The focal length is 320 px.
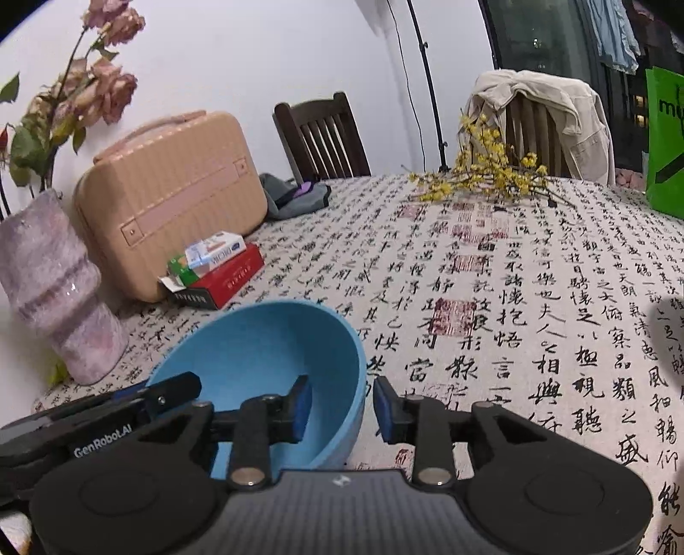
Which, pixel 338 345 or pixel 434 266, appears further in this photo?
pixel 434 266

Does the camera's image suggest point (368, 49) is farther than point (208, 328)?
Yes

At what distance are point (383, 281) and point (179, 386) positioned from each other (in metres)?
0.244

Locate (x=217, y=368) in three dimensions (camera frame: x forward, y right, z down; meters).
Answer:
(0.233, -0.099, 0.047)

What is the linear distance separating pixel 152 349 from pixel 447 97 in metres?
1.776

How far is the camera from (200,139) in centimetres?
42.9

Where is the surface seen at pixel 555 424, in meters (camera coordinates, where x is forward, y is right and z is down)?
(0.173, 0.146, 0.080)

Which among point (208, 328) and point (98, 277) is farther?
point (98, 277)

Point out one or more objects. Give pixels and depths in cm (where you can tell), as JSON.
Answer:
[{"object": "dark wooden chair", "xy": [321, 137], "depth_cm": 95.9}, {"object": "mottled pink vase", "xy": [56, 290]}]

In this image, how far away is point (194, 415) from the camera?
8.0cm

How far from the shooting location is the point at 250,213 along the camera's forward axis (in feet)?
1.817

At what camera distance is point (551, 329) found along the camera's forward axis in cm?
23.8

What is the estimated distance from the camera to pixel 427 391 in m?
0.228

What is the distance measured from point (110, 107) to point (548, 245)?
0.539m

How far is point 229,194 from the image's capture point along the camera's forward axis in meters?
0.505

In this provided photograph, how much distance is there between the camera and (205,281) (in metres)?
0.379

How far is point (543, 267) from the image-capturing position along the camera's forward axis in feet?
1.009

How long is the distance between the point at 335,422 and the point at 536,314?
209mm
